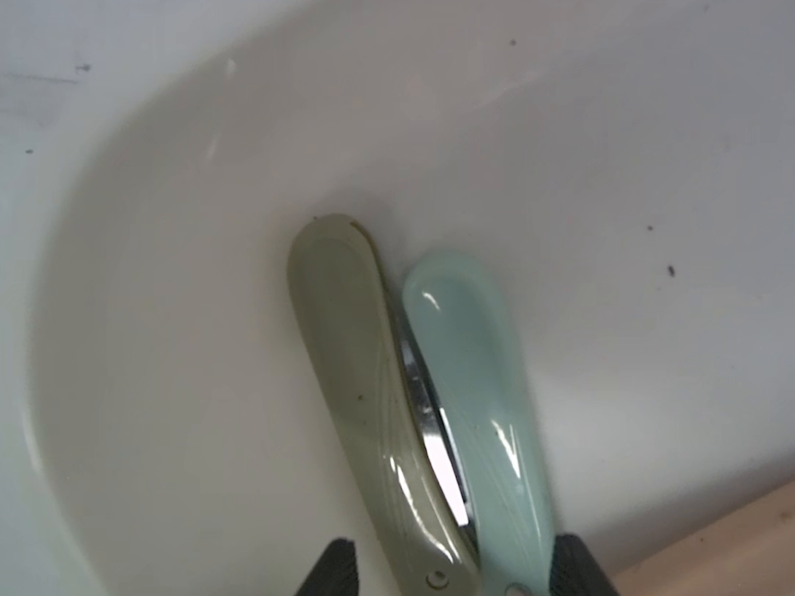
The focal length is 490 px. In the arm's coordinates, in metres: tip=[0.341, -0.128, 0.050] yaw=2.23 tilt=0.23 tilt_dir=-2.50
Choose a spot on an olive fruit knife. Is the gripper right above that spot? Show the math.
Olive fruit knife: at (362, 384)
Spot straight below the gripper: (431, 485)
Error right in the image ≈ -0.015 m
Error up in the image ≈ 0.024 m
Image right, in the arm's axes = (cos(yaw), sin(yaw)) = (cos(2.23), sin(2.23)) = (-0.612, 0.790)
Image up, in the arm's axes = (-sin(yaw), cos(yaw)) = (-0.790, -0.612)
Move = error right × image right + error up × image up = -0.015 × (-0.612, 0.790) + 0.024 × (-0.790, -0.612) = (-0.010, -0.027) m
Goal = tip + move = (0.341, -0.128) + (-0.010, -0.027) = (0.331, -0.155) m
Distance to move = √((-0.010)² + (-0.027)²) = 0.029 m
Lined up (within 0.02 m)? 0.029 ≥ 0.02, so no
